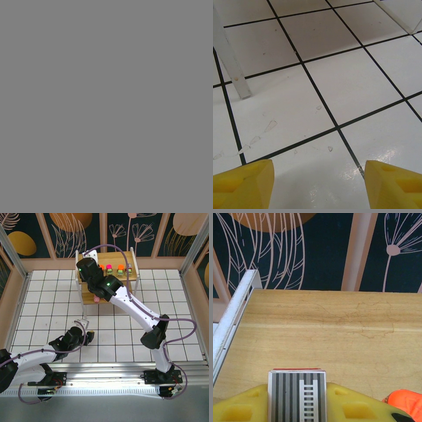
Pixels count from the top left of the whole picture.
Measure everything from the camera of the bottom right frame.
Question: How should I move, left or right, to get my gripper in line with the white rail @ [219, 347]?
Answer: Left.

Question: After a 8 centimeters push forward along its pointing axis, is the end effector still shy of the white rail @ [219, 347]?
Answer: No.

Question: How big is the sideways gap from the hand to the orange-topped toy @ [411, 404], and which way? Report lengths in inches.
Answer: Right: 2.1 inches.

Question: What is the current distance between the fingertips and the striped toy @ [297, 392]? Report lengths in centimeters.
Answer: Around 1.5 centimeters.

